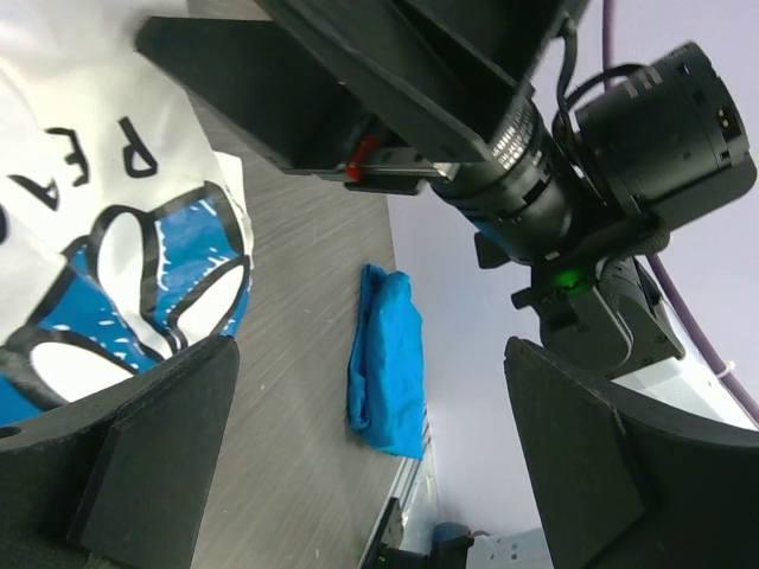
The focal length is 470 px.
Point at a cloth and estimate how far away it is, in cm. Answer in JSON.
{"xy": [386, 368], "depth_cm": 53.3}
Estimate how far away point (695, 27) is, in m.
0.54
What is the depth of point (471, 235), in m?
0.70
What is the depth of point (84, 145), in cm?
19.4
